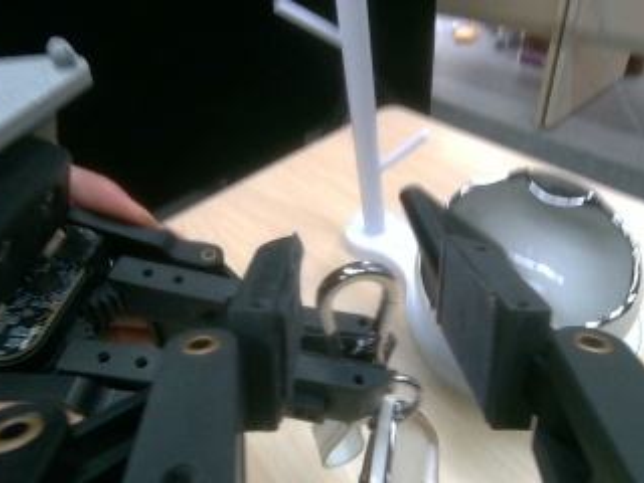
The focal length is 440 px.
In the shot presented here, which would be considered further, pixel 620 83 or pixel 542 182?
pixel 620 83

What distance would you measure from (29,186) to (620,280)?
274 mm

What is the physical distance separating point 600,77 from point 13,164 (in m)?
2.124

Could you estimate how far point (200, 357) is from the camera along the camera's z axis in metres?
0.064

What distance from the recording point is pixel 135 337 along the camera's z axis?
0.541 feet

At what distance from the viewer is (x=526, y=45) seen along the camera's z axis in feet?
6.894

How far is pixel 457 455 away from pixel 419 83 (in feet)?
4.348

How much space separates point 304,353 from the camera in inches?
5.24

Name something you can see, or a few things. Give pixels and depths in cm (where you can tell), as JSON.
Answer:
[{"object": "key ring", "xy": [403, 389]}, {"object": "white stand", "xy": [363, 121], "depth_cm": 33.0}]

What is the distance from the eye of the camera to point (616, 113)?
66.52 inches

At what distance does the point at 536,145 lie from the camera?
63.39 inches

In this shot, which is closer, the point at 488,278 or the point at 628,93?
the point at 488,278

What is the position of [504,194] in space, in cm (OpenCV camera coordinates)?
(12.2, -3.2, 29.0)

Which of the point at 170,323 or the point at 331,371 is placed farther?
the point at 170,323

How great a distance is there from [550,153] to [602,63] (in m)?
0.483

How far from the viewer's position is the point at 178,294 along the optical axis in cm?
14.8

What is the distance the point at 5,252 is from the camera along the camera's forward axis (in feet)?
0.387

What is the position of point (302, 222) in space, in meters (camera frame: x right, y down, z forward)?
(-0.020, -0.020, 0.463)
